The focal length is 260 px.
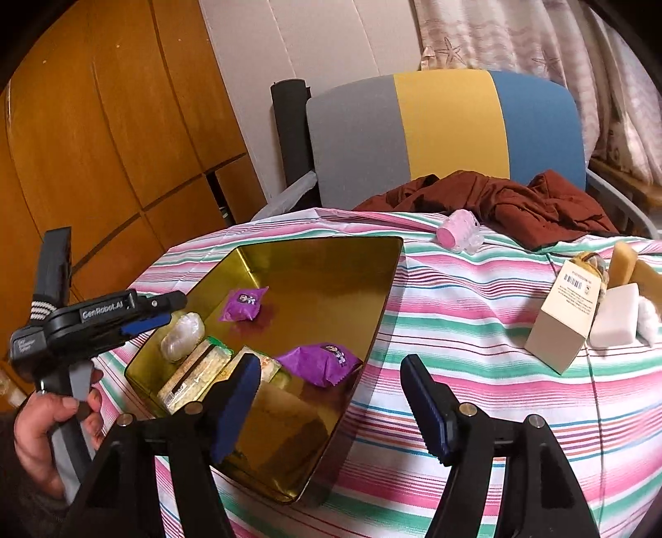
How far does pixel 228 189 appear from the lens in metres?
1.14

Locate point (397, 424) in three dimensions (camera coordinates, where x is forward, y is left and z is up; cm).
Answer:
(17.1, -5.2, -10.3)

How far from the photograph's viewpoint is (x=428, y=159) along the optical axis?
76.1 cm

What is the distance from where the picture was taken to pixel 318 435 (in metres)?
0.16

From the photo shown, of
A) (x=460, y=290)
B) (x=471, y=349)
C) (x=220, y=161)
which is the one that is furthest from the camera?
(x=220, y=161)

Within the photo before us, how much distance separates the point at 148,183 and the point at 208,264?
0.60 meters

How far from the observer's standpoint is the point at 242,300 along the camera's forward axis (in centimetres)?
31.3

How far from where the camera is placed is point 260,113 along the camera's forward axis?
1.09 metres

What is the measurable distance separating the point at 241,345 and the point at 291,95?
1110 millimetres

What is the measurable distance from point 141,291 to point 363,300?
577 mm

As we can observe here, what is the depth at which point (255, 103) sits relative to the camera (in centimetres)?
104.7

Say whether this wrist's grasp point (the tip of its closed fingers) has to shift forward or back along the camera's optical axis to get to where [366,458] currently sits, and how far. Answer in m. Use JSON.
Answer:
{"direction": "forward", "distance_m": 0.027}

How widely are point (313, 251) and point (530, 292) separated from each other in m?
0.28

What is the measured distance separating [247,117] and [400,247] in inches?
52.96

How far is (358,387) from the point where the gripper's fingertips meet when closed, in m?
0.04

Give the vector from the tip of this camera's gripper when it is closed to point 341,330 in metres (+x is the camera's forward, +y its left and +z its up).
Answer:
(0.137, -0.012, -0.006)

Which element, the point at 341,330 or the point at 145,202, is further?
the point at 145,202

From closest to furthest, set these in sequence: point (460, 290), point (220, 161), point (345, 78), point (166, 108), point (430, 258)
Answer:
point (460, 290) < point (430, 258) < point (166, 108) < point (345, 78) < point (220, 161)

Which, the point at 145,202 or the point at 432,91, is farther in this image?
the point at 145,202

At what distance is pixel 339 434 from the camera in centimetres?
13.7

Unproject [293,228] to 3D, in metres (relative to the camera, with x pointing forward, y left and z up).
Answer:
(0.489, 0.070, 0.120)

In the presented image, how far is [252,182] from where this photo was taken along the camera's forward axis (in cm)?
132.0

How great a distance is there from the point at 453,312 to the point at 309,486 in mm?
206

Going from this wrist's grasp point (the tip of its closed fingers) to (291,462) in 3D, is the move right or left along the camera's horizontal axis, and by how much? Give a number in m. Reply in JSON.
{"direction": "left", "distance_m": 0.028}

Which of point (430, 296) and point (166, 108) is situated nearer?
point (430, 296)

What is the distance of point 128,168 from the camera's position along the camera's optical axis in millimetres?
629

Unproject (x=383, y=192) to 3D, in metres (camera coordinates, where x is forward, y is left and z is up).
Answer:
(0.890, -0.202, 0.365)
